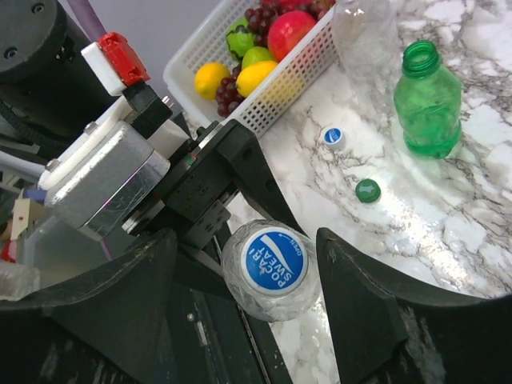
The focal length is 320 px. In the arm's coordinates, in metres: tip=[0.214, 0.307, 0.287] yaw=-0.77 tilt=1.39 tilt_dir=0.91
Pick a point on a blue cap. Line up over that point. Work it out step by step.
Blue cap: at (274, 255)
Spot straight below the gripper: (245, 235)
Gap right in the picture ~ 0.017 m
Gap up in the picture ~ -0.013 m
Picture right, in the arm's axes = (cos(yaw), sin(yaw)) = (cos(-0.77), sin(-0.77)) = (0.718, -0.696)
Picture up, in the arm's axes = (-sin(yaw), cos(yaw)) = (0.696, 0.718)
Move = gap right * picture right + gap up * picture up = 0.017 * (0.718, -0.696) + (-0.013) * (0.696, 0.718) = (0.003, -0.021) m
New position = tip + move = (0.214, 0.307) + (0.003, -0.021) = (0.217, 0.286) m
Length of the move = sqrt(0.003**2 + (-0.021)**2) = 0.021 m
Lined up before moving (within 0.02 m)? 0.021 >= 0.02, so no
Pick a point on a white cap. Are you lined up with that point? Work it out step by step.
White cap: at (333, 138)
Spot straight below the gripper: (245, 235)
Gap right in the picture ~ -0.009 m, ignoring height (the point only appears right of the landing spot because of the viewpoint)
Gap up in the picture ~ 0.231 m
Picture right, in the arm's axes = (cos(yaw), sin(yaw)) = (cos(-0.77), sin(-0.77)) = (0.718, -0.696)
Picture up, in the arm's axes = (-sin(yaw), cos(yaw)) = (0.696, 0.718)
Move = gap right * picture right + gap up * picture up = -0.009 * (0.718, -0.696) + 0.231 * (0.696, 0.718) = (0.154, 0.172) m
New position = tip + move = (0.214, 0.307) + (0.154, 0.172) = (0.368, 0.479) m
Length of the move = sqrt(0.154**2 + 0.172**2) = 0.231 m
Lined up (within 0.02 m)? 0.231 >= 0.02, so no
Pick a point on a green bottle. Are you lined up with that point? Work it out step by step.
Green bottle: at (429, 91)
Spot straight below the gripper: (245, 235)
Gap right in the picture ~ 0.109 m
Gap up in the picture ~ 0.165 m
Picture right, in the arm's axes = (cos(yaw), sin(yaw)) = (cos(-0.77), sin(-0.77)) = (0.718, -0.696)
Picture up, in the arm's axes = (-sin(yaw), cos(yaw)) = (0.696, 0.718)
Move = gap right * picture right + gap up * picture up = 0.109 * (0.718, -0.696) + 0.165 * (0.696, 0.718) = (0.193, 0.043) m
New position = tip + move = (0.214, 0.307) + (0.193, 0.043) = (0.407, 0.350) m
Length of the move = sqrt(0.193**2 + 0.043**2) = 0.198 m
Lined up (within 0.02 m)? 0.198 >= 0.02, so no
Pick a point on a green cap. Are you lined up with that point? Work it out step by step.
Green cap: at (366, 190)
Spot straight below the gripper: (245, 235)
Gap right in the picture ~ 0.023 m
Gap up in the picture ~ 0.139 m
Picture right, in the arm's axes = (cos(yaw), sin(yaw)) = (cos(-0.77), sin(-0.77)) = (0.718, -0.696)
Picture up, in the arm's axes = (-sin(yaw), cos(yaw)) = (0.696, 0.718)
Move = gap right * picture right + gap up * picture up = 0.023 * (0.718, -0.696) + 0.139 * (0.696, 0.718) = (0.113, 0.084) m
New position = tip + move = (0.214, 0.307) + (0.113, 0.084) = (0.327, 0.391) m
Length of the move = sqrt(0.113**2 + 0.084**2) = 0.141 m
Lined up (within 0.02 m)? 0.141 >= 0.02, so no
